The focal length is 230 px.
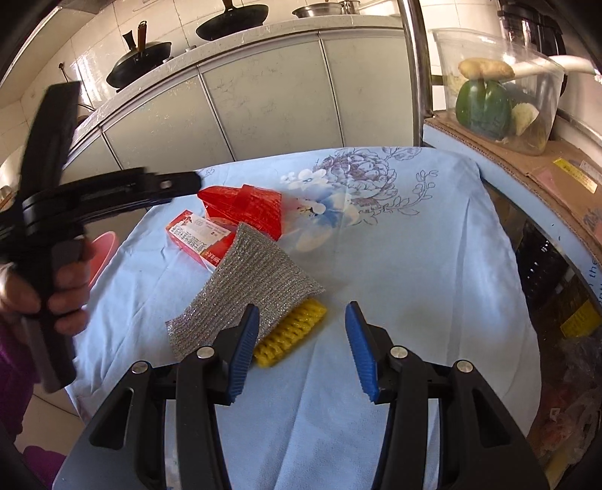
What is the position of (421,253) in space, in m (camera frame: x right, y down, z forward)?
(0.102, 0.004, 0.180)

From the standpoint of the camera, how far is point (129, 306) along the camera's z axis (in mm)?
217

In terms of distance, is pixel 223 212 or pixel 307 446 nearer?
pixel 307 446

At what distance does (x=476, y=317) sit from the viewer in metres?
0.127

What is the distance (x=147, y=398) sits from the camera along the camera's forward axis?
0.049m

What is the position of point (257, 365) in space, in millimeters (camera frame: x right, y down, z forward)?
(-32, 82, 148)

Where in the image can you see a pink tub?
[105,249]

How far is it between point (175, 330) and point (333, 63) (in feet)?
2.702

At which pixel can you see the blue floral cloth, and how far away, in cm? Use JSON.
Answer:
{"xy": [414, 264], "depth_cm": 17.5}

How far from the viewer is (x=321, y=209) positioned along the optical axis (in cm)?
25.1

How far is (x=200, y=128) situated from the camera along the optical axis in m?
0.624

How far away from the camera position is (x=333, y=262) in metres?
0.199

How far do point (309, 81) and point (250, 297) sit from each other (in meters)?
0.734

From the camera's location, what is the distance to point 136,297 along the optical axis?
22.4 cm

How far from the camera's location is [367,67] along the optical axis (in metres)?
0.602

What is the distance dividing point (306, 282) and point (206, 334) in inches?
3.47

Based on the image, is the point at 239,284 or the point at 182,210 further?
the point at 182,210

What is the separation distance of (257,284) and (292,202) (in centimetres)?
13.2

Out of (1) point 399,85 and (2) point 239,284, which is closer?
(2) point 239,284

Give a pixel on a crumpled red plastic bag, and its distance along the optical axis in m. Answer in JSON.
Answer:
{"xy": [245, 207], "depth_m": 0.219}
